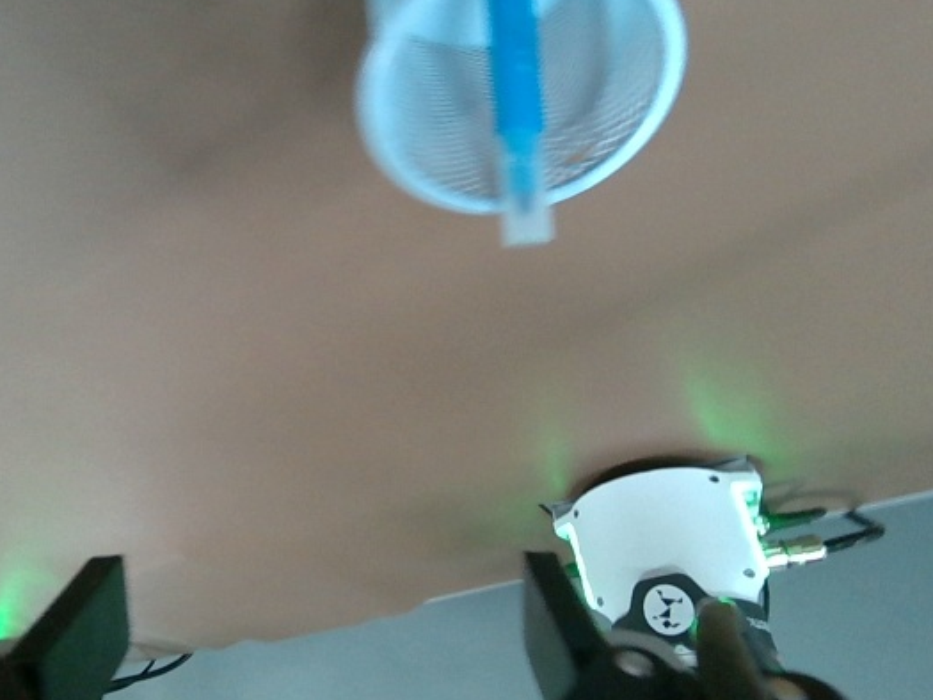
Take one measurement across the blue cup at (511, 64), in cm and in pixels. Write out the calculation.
True size ~ 8.8 cm
Edge pixels: (361, 64), (685, 64)
Size in the image = 685 - 361 = 324 px
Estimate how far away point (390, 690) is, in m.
0.96
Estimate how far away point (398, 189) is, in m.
0.34
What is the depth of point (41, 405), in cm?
49.7
